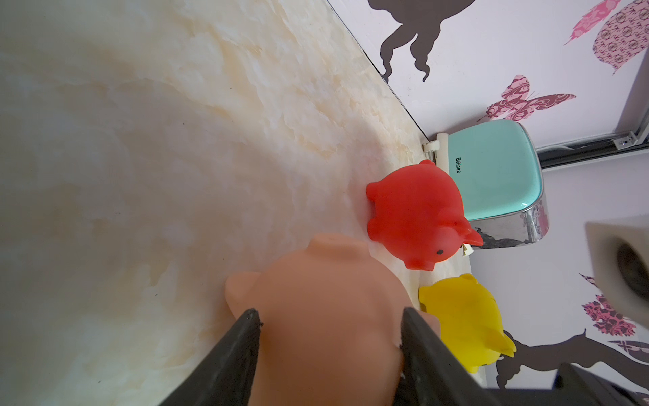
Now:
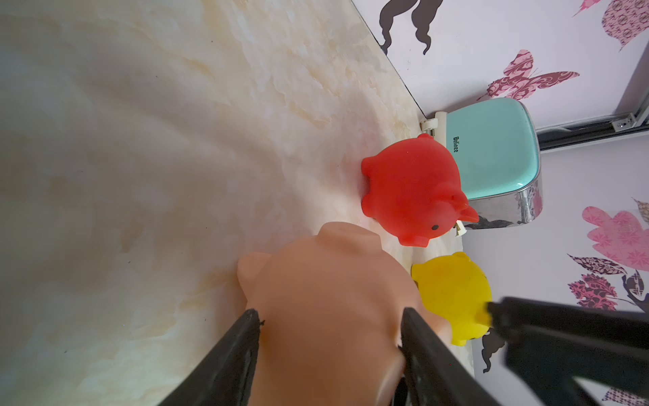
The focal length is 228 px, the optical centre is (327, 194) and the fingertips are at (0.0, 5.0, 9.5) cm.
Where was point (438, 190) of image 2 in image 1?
[441, 215]
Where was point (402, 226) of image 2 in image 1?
[407, 250]
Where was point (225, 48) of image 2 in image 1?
[242, 93]
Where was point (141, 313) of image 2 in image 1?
[165, 343]
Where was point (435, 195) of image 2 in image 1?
[439, 221]
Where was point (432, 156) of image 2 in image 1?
[433, 182]
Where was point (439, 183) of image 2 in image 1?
[442, 209]
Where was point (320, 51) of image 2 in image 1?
[326, 86]
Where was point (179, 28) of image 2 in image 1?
[203, 79]
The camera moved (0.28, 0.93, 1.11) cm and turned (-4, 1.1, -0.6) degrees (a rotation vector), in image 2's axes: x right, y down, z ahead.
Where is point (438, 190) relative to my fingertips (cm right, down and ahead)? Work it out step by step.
Same point in image 1: (441, 215)
Lens distortion: small, but non-square pixels can throw off triangulation
Depth by eye ≈ 22.4 cm
Right of the camera = (x - centre x) × depth / focal length = (438 - 327) × 22.4 / 228 = 10.9 cm
Down from the camera = (y - centre y) × depth / focal length = (190 - 194) × 22.4 / 228 = -0.4 cm
Offset = (right, down, depth) - fingertips = (10.9, -0.4, 22.4) - (0.0, 5.0, 9.5) = (10.9, -5.4, 12.9) cm
Is that point where the fingertips would close? no
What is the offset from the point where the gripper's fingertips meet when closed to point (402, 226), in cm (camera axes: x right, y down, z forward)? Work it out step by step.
Same point in image 1: (407, 250)
Lens distortion: small
Corrected for the turn = (407, 250) rotated by (4, -1.1, 0.6) degrees = (400, 234)
Parallax in y = 234 - 226 = 8 px, too small to triangulate
Depth by eye ≈ 24.5 cm
Right of the camera ≈ 8.1 cm
Down from the camera ≈ 3.2 cm
Offset = (right, down, depth) - fingertips = (8.1, 3.2, 24.5) - (0.0, 5.0, 9.5) = (8.1, -1.8, 15.0) cm
Is that point where the fingertips would close? no
